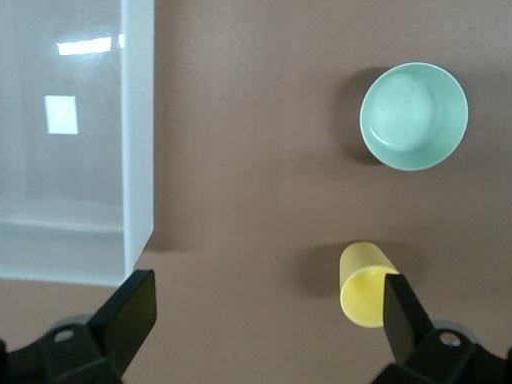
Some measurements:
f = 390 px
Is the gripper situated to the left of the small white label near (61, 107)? no
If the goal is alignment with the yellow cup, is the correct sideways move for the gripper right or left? right
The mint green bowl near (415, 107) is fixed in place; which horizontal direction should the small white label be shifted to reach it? right
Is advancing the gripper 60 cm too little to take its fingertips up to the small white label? no
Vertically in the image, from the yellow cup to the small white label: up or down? up
